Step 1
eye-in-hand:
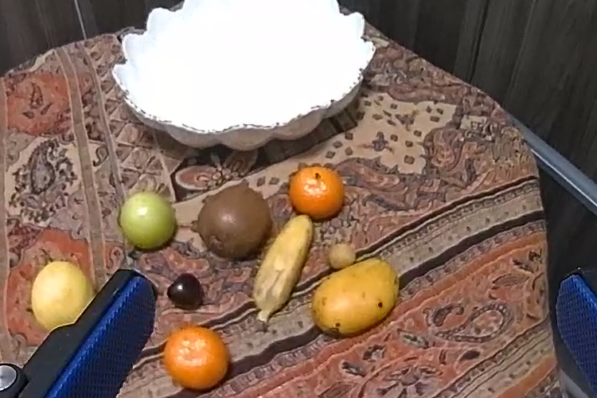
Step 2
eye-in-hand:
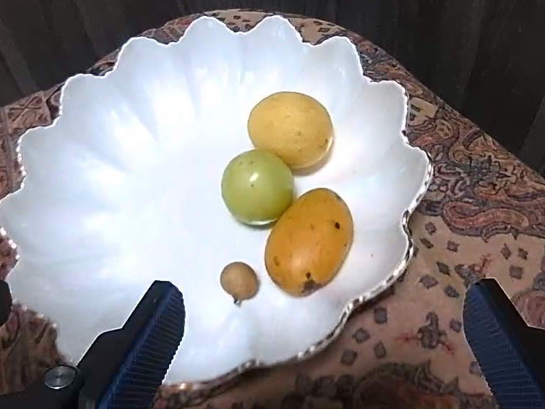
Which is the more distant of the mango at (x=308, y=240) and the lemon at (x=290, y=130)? lemon
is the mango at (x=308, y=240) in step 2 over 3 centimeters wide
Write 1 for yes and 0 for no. 1
